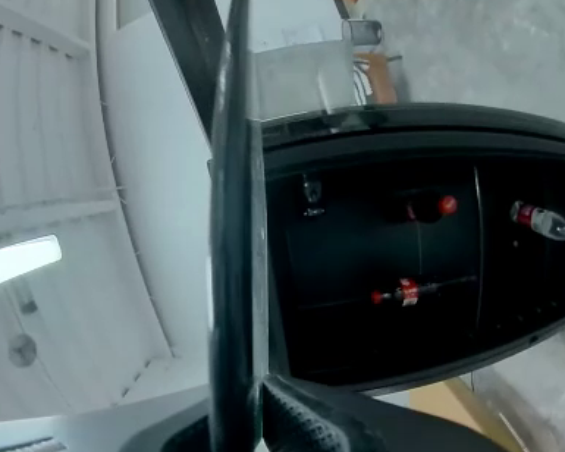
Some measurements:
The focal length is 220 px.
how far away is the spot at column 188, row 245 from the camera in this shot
About 2.16 m from the camera.
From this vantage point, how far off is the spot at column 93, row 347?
It's about 1.38 m away.
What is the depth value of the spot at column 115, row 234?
Roughly 1.96 m.
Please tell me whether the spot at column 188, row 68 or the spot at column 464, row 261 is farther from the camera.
The spot at column 464, row 261, I'd say.
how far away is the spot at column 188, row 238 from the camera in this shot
2.15 m or so.
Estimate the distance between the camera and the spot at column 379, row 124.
Looks like 0.22 m.
